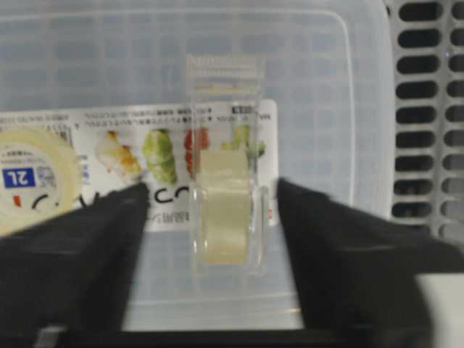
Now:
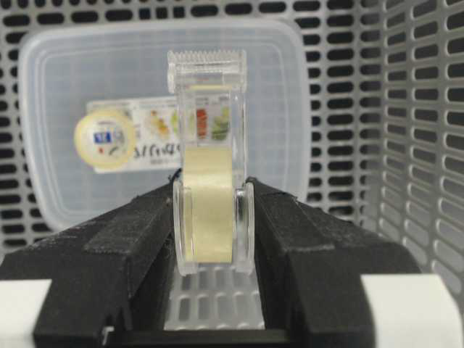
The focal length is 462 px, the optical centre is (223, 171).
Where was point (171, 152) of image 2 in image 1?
hidden
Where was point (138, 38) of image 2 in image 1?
[86, 1]
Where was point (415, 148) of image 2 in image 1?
out of view
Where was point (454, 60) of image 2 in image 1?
out of view
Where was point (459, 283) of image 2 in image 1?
out of view
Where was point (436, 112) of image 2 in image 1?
out of view
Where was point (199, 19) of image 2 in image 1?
out of view
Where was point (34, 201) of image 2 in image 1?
out of view
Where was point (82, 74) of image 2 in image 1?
out of view
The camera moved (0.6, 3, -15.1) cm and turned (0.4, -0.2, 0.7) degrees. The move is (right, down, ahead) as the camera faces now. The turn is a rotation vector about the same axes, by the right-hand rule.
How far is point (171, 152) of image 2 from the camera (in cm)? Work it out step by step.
Same point in image 1: hidden, so can't triangulate
Depth: about 35.0 cm
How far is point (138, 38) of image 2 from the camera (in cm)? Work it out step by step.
Same point in image 1: (86, 1)
Lens distortion: small
Corrected for the turn = (86, 1) rotated by (-0.4, 0.2, -0.7) degrees = (86, 6)
Shift in x = 86 - 138 = -52 px
Pixels from centre = 86 - 223 = -137 px
Depth = (focal length * move right - pixels from centre * move ahead) / shift = (462 * 0.6 - (-137) * (-15.1)) / (-52) = (277.2 - 2068.7) / (-52) = -1791.5 / (-52) = 34.5 cm
